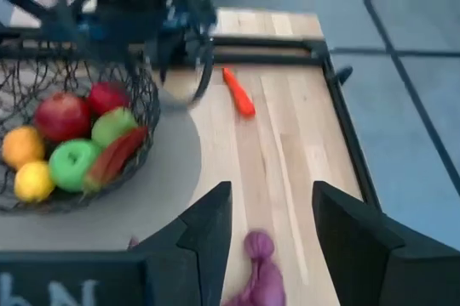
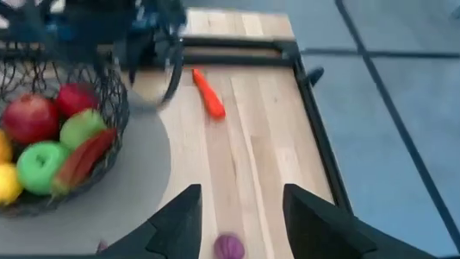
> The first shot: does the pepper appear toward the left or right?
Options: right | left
left
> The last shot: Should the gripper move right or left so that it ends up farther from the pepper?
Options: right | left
right
